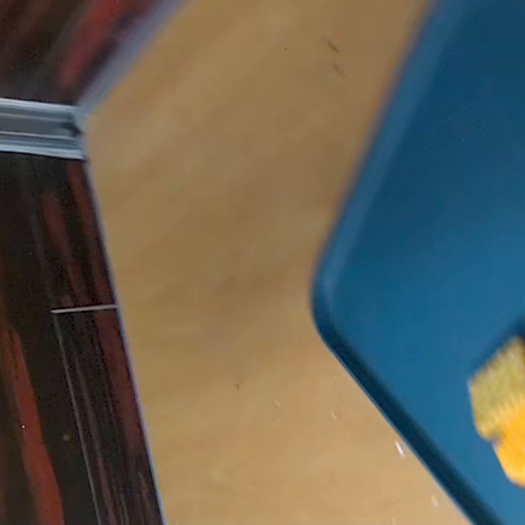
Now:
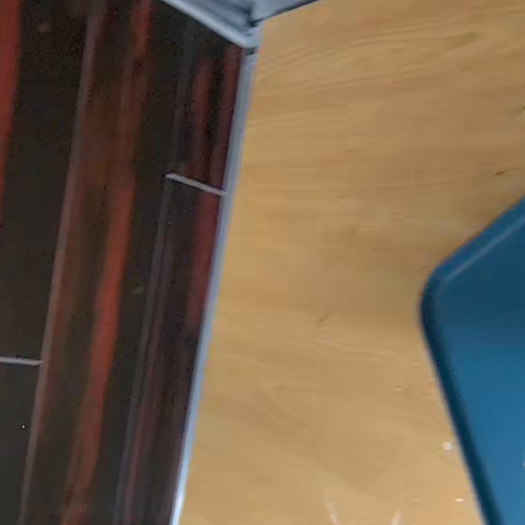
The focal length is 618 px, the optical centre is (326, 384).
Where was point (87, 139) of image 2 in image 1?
out of view
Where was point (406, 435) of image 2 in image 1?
[358, 456]
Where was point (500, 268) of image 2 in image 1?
[372, 241]
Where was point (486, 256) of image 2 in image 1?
[355, 235]
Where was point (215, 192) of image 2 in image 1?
[109, 307]
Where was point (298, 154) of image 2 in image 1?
[156, 230]
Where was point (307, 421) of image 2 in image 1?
[265, 489]
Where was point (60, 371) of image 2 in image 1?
out of view
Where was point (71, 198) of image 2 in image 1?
out of view
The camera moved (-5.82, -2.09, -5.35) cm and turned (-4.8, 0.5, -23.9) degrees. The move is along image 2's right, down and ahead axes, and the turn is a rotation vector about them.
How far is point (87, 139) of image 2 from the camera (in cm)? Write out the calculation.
Same point in image 1: out of view, so can't triangulate
Depth ~ 67.6 cm
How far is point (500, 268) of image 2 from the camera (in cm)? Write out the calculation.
Same point in image 1: (372, 241)
Lens distortion: small, but non-square pixels can throw off triangulation
Depth ~ 43.5 cm
